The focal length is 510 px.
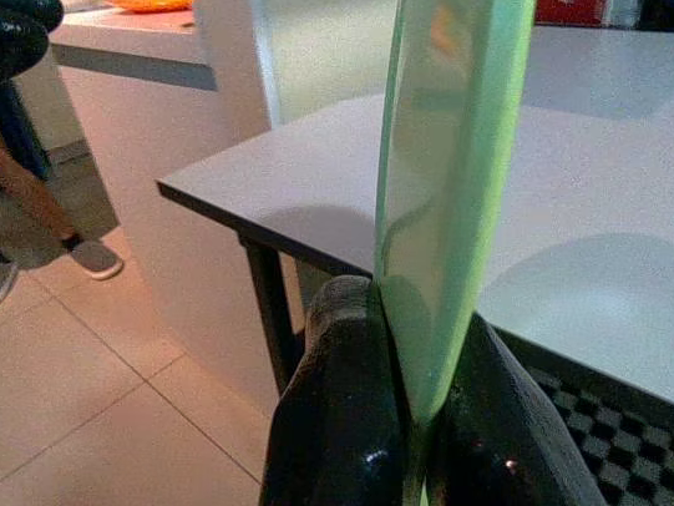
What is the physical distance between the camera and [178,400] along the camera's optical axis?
3.716ft

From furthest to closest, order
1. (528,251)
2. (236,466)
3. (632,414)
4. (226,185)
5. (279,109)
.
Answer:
(236,466), (279,109), (226,185), (528,251), (632,414)

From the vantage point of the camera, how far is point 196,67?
644 mm

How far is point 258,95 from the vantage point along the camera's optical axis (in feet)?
1.856

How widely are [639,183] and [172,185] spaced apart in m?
0.371

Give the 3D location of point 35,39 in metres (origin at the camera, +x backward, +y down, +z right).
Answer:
(-0.185, -0.078, -0.109)

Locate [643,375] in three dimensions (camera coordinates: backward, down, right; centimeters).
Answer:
(-20.8, 5.2, 13.0)

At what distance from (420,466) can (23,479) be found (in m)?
1.200

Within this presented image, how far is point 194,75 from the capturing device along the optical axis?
65.7cm

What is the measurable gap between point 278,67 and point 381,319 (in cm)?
53.2

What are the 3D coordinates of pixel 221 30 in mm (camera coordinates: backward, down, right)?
(-554, -244, -127)

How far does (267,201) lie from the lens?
39.0 cm

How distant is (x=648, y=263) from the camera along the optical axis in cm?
27.1

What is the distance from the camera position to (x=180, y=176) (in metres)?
0.457

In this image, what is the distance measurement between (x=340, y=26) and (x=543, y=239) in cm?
41.5

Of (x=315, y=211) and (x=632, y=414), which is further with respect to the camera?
(x=315, y=211)

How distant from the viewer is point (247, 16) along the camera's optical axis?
51.6 centimetres

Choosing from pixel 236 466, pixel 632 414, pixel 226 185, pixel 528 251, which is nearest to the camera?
pixel 632 414

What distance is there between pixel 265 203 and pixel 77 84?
750 millimetres

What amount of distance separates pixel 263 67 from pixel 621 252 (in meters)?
0.408

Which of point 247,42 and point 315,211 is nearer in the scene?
point 315,211

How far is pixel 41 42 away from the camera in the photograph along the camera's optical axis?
0.618ft

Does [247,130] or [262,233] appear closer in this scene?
[262,233]
